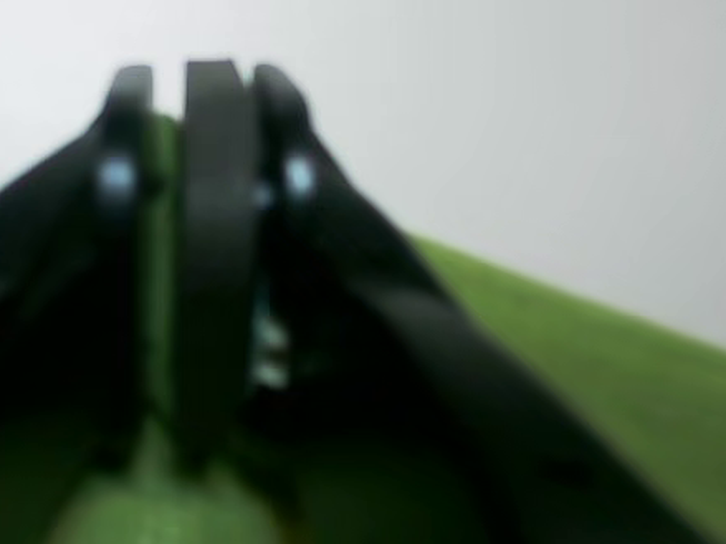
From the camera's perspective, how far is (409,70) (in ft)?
0.473

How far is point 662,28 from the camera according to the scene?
158 mm

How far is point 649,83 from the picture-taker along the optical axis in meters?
0.155

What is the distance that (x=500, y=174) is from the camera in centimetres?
14.5

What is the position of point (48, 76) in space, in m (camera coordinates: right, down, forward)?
(-0.047, -0.029, 0.128)

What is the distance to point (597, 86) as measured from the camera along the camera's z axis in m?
0.152

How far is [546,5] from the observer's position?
0.153 meters

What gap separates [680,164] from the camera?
0.154m

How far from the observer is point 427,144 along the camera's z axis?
0.470 feet

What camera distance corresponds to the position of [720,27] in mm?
161
